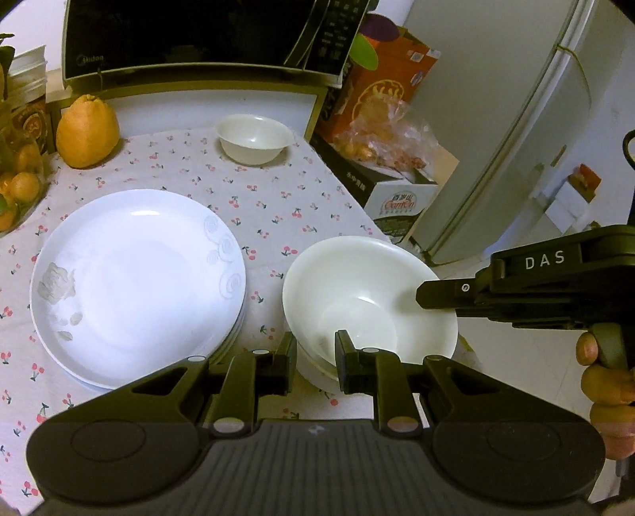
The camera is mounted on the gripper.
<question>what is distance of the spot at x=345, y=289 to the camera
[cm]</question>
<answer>Approximately 21.4 cm.</answer>
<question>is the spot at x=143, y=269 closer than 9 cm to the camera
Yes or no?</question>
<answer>No.</answer>
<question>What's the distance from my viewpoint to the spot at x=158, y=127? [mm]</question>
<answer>Approximately 394 mm.</answer>
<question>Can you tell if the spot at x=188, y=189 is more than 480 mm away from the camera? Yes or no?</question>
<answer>No.</answer>
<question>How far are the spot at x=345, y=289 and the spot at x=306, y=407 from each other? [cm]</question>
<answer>Approximately 9.4 cm.</answer>
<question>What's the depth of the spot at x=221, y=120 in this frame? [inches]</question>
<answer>Approximately 14.8 in.</answer>
